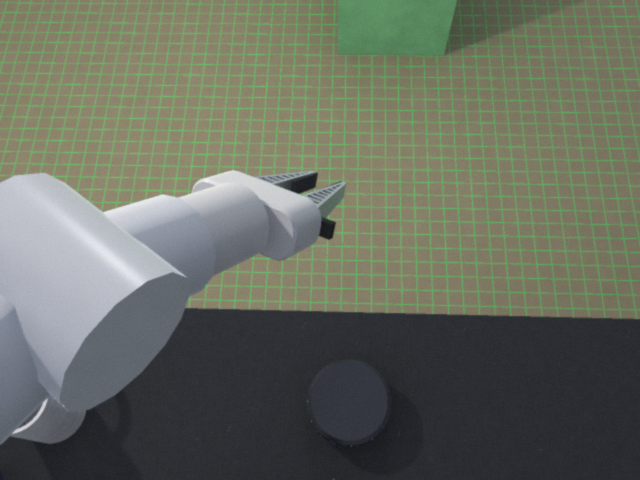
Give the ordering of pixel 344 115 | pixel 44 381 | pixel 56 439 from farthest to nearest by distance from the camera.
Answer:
pixel 344 115, pixel 56 439, pixel 44 381

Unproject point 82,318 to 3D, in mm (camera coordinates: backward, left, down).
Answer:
(-240, 90, 30)

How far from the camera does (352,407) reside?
24.83 inches

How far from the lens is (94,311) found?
24.1 cm

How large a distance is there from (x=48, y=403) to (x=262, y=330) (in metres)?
0.226

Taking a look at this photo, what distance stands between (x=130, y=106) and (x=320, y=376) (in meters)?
1.406

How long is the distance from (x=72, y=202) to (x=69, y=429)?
0.452m

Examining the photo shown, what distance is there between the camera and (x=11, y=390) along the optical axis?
243mm

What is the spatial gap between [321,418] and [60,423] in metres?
0.257

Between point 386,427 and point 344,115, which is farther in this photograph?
point 344,115

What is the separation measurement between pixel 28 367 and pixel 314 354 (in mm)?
459

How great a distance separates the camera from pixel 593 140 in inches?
68.61

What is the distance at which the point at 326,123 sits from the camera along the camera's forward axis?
178.7 centimetres

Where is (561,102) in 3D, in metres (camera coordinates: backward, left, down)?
(-1.792, -0.685, -0.390)

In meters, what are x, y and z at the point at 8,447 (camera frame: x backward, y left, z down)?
(-0.659, 0.325, 0.216)

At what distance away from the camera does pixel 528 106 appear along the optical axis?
1.790 m

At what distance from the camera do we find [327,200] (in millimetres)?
427

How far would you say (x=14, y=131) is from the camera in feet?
5.922

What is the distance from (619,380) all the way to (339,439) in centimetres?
30.5

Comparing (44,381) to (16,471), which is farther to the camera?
(16,471)

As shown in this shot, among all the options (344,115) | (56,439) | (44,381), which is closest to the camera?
(44,381)

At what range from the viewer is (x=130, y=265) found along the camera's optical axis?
0.256 metres
